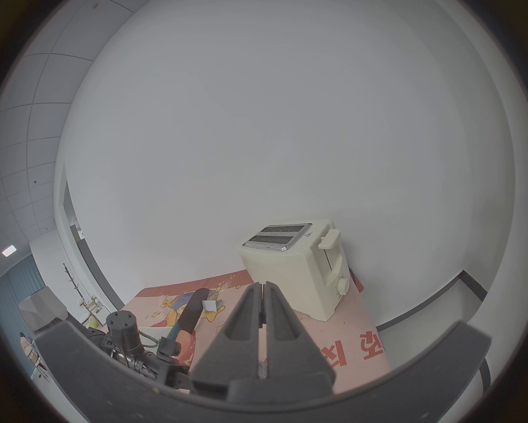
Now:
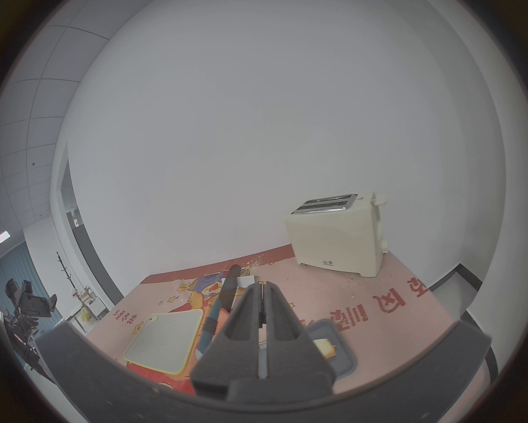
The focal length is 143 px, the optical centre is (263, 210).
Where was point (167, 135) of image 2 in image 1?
[141, 162]
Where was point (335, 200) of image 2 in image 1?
[284, 232]
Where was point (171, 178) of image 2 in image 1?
[149, 203]
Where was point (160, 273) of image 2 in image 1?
[152, 287]
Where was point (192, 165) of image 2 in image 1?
[163, 191]
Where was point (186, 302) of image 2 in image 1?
[164, 318]
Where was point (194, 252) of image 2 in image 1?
[176, 270]
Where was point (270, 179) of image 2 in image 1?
[232, 203]
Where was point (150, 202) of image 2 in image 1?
[135, 224]
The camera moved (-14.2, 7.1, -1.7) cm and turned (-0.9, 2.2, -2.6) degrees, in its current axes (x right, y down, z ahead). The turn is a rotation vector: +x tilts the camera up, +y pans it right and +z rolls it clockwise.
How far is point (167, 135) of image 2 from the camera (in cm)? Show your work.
In image 1: (141, 162)
Lens distortion: too large to triangulate
Estimated depth ≈ 48.0 cm
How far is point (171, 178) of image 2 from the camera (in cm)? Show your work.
In image 1: (149, 203)
Lens distortion: too large to triangulate
Estimated depth ≈ 52.9 cm
